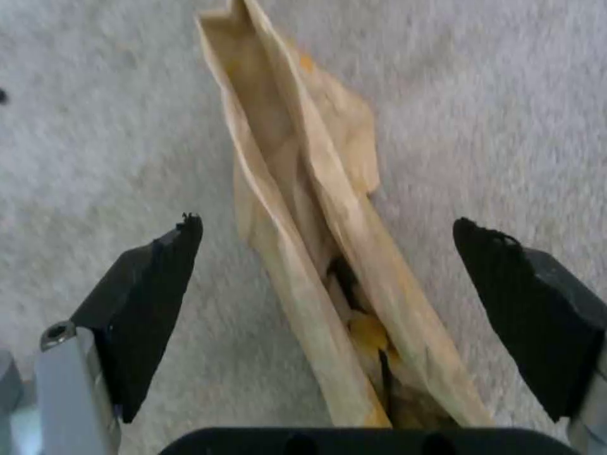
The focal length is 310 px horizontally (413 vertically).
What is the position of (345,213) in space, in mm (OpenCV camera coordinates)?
(16, -5, 124)

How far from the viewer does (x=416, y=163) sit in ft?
0.624

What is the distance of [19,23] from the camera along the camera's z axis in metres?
0.195

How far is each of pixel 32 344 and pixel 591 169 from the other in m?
0.345

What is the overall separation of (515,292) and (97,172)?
21.5cm

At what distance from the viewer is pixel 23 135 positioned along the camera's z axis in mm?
187

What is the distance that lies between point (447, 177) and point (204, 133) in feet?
0.498

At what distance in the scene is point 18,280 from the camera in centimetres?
17.6

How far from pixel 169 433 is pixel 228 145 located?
0.129 m

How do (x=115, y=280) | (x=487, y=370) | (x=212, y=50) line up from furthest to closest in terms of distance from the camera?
(x=487, y=370) > (x=212, y=50) > (x=115, y=280)

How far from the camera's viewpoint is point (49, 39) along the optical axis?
7.64 inches

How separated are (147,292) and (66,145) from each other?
153 mm

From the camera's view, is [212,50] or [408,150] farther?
[408,150]

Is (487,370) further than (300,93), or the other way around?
(487,370)

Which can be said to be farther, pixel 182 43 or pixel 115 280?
pixel 182 43

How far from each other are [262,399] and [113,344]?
0.376ft

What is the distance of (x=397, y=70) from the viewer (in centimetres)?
19.7

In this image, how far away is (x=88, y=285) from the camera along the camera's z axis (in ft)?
0.583

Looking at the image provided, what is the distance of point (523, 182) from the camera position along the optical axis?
0.191m

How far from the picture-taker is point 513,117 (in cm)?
19.6

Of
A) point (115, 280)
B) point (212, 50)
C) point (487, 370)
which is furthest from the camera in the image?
point (487, 370)

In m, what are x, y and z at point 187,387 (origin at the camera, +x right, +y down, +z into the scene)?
(-0.066, 0.067, 0.172)

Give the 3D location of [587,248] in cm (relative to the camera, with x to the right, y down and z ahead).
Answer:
(17.2, 0.9, 18.7)
